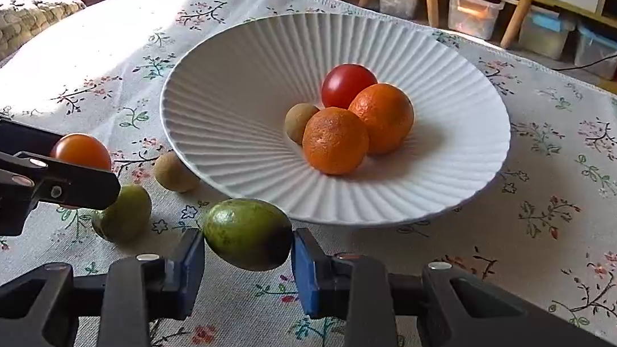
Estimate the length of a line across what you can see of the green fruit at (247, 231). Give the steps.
True span ≈ 2.3 cm
Edge pixels: (247, 199), (247, 270)
Span in pixels = 270 − 199 = 71 px
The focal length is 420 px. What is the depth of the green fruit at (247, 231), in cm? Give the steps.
Distance = focal length × true span / span in pixels = 420 × 2.3 / 71 = 13.6 cm
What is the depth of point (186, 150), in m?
0.209
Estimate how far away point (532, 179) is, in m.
0.232
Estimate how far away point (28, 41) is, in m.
0.443
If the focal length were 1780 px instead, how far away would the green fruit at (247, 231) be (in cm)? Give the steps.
Distance = focal length × true span / span in pixels = 1780 × 2.3 / 71 = 57.7 cm
